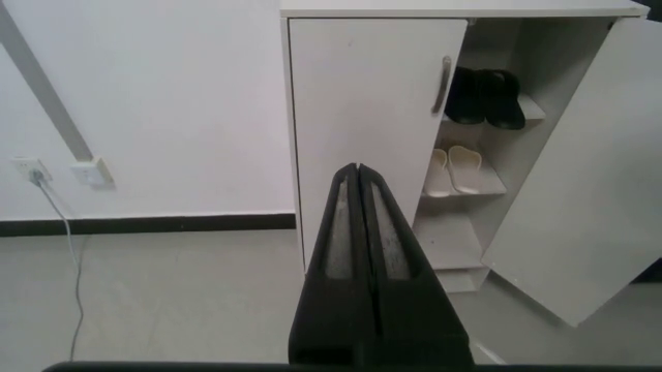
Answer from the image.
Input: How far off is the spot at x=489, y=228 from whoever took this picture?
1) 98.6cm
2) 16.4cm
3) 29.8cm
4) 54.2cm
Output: 1
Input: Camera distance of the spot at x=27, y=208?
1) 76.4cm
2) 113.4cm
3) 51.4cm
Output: 2
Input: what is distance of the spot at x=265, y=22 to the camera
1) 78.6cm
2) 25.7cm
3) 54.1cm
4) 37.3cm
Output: 1
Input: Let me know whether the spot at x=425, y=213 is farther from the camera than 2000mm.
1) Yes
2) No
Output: 2
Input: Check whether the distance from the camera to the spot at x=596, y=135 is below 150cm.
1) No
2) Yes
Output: 2
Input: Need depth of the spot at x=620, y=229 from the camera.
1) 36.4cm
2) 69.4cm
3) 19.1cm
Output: 2
